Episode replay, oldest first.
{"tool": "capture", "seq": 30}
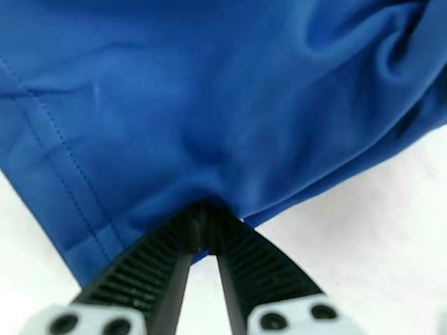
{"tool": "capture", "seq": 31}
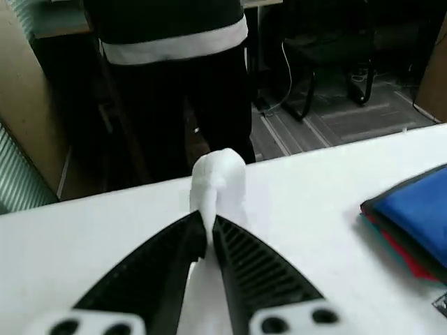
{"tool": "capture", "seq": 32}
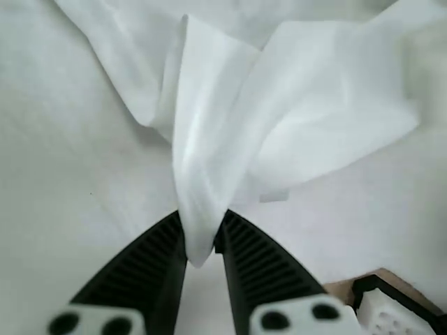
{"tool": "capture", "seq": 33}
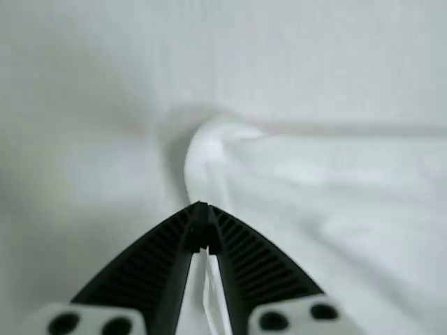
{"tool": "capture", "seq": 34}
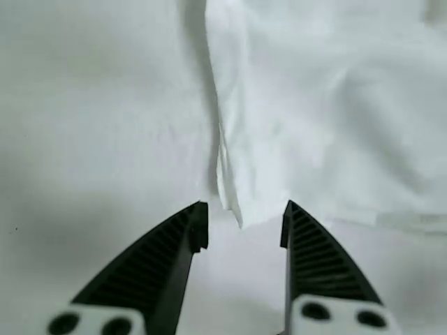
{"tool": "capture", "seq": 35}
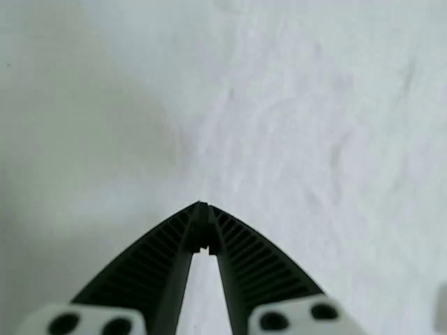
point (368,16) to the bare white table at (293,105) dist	0.049 metres
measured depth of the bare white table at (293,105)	0.146 metres
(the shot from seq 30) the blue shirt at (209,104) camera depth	0.125 metres
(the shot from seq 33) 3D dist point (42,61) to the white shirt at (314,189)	0.151 metres
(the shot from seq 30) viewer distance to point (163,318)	0.083 metres
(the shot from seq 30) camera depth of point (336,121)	0.120 metres
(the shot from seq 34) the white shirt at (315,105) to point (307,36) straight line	0.039 metres
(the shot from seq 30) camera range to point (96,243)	0.136 metres
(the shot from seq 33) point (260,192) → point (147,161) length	0.063 metres
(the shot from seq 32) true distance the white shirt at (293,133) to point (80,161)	0.121 metres
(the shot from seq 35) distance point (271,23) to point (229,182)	0.075 metres
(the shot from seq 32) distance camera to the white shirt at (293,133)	0.159 metres
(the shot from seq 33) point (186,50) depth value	0.149 metres
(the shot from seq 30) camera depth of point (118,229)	0.135 metres
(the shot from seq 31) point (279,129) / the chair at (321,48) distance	0.552 metres
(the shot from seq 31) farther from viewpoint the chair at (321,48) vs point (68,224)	the chair at (321,48)
